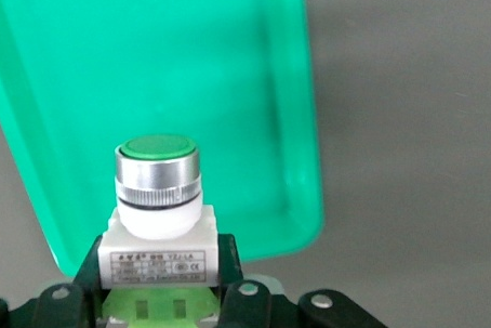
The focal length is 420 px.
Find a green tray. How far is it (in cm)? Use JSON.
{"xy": [120, 22], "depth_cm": 35.6}
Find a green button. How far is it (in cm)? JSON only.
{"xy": [151, 146], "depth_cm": 13.4}
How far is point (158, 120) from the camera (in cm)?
38.9
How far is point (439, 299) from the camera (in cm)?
48.0
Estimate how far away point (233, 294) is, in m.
0.115
